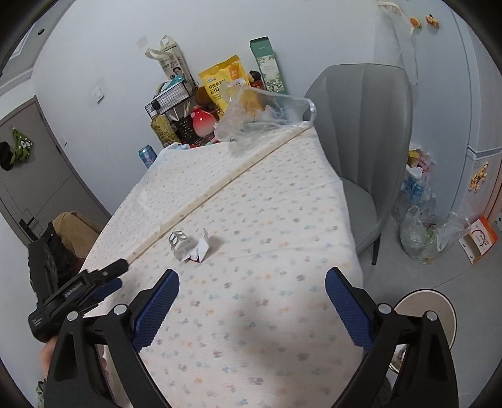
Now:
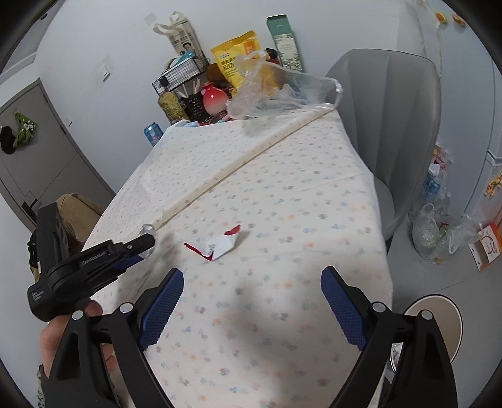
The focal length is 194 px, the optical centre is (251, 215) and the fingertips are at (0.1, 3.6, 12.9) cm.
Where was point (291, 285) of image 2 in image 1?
[271, 277]
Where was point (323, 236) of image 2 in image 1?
[296, 236]
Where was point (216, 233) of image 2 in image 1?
[207, 240]
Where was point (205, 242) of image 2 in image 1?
[198, 247]
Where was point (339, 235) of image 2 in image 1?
[310, 234]
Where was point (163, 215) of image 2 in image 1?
[161, 228]
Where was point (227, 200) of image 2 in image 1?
[216, 213]
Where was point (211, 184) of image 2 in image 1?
[202, 200]
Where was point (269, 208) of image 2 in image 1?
[252, 217]
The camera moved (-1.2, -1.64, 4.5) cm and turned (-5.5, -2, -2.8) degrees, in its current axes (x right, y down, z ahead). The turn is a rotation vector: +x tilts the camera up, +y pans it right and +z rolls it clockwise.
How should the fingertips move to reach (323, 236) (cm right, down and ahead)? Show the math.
In image 1: (296, 236)
Lens distortion: too large to triangulate
Estimated depth ~ 19.8 cm
Right of the camera ~ 7.8 cm
Down from the camera ~ 2.3 cm
From the fingertips = (right, down, depth) - fingertips = (7.8, 2.3, 19.8) - (0.1, 3.6, 12.9) = (7.7, -1.3, 6.9) cm
If I closed now, would that point be between the fingertips? no
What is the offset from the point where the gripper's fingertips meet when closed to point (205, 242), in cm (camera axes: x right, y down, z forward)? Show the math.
In image 1: (198, 247)
Lens distortion: too large to triangulate
Estimated depth ~ 25.6 cm
Right of the camera = (x - centre x) * depth / focal length = (205 - 251) * 25.6 / 194 = -6.1 cm
Down from the camera = (y - centre y) * depth / focal length = (242 - 215) * 25.6 / 194 = 3.6 cm
From the fingertips = (right, down, depth) - fingertips = (-6.1, 3.6, 25.6) - (0.1, 3.6, 12.9) = (-6.2, 0.0, 12.7) cm
If I closed now, would that point be between the fingertips? no
